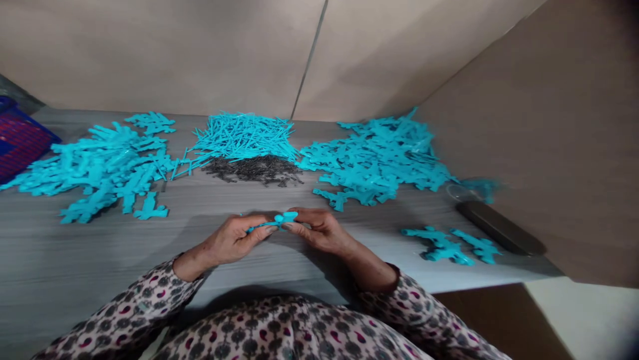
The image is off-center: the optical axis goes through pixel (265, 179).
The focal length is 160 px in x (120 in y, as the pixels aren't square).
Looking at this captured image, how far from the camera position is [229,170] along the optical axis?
393 millimetres

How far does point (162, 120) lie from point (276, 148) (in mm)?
387

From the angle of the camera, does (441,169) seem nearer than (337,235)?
No

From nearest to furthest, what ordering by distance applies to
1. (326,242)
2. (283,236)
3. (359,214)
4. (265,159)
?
(326,242) → (283,236) → (359,214) → (265,159)

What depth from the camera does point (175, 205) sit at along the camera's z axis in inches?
13.02

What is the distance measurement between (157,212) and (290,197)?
281 mm

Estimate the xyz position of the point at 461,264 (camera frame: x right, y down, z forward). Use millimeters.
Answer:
(375, 215, 298)

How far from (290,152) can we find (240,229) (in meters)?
0.315

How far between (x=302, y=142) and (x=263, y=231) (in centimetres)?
48.9

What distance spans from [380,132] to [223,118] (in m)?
0.511

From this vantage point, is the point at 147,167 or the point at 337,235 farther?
the point at 147,167

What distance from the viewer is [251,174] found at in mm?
391

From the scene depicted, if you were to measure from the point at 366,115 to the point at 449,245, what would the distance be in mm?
536

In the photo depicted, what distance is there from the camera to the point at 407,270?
0.287 m

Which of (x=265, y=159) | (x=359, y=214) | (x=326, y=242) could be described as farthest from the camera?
(x=265, y=159)

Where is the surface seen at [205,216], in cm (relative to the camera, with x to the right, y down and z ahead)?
(-12.3, 9.8, 31.7)

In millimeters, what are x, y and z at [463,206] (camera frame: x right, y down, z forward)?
(479, 86, 378)

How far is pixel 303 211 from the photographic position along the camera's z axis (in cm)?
23.3

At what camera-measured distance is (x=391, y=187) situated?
0.382m

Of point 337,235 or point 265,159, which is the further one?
point 265,159

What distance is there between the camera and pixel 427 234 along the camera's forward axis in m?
0.319

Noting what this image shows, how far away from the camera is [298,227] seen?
223 millimetres

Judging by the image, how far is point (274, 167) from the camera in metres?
0.407
